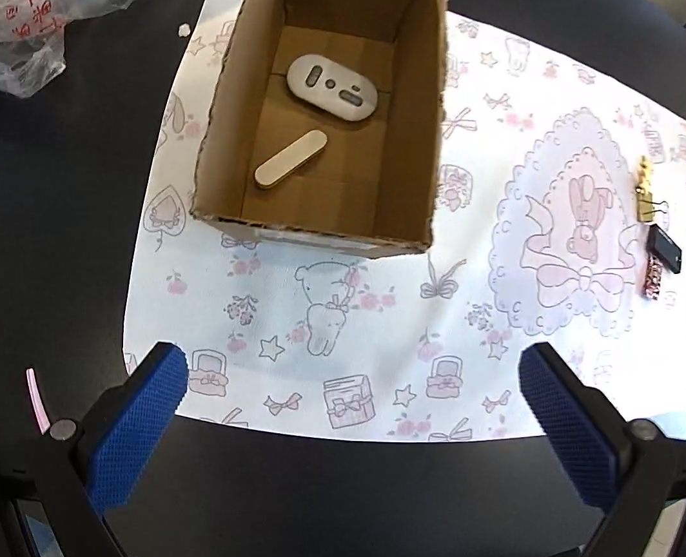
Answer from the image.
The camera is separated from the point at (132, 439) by 0.08 meters.
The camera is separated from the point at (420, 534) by 0.32 meters.
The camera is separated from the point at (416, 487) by 0.32 meters.
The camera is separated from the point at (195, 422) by 0.29 meters.
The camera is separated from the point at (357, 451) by 0.31 meters.
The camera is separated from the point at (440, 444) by 0.32 meters.
